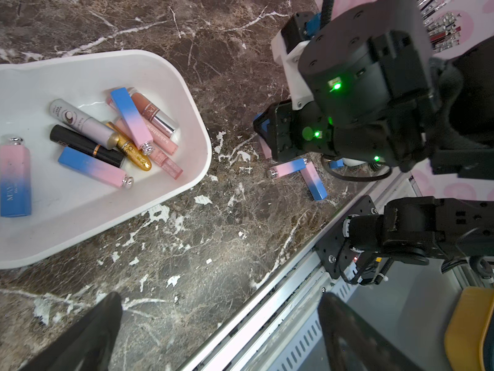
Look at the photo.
displacement to the lipstick at (65, 137), fingertip origin, gripper axes
In centimeters, please. 17.6 to the left, 2.7 up, 17.2 forward
